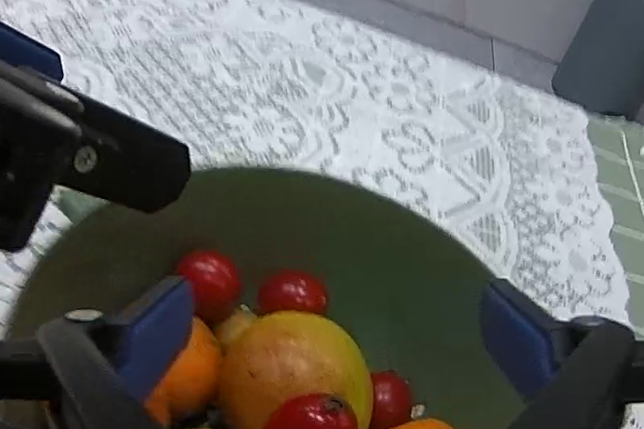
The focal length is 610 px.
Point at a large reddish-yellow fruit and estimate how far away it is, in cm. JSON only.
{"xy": [291, 353], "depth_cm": 21.6}
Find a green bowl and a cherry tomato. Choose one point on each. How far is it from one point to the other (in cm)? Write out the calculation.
Green bowl: pixel (403, 287), depth ≈ 26.4 cm
Cherry tomato: pixel (215, 279), depth ≈ 24.4 cm
Difference in the image plane ≈ 8.0 cm
Depth difference = 26.4 − 24.4 = 2.0 cm
Straight-line distance = √(difference in the image plane² + depth difference²) = √(8.0² + 2.0²) = 8.2 cm
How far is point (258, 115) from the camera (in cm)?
41.3
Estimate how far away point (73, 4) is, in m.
0.46
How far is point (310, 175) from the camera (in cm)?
25.7
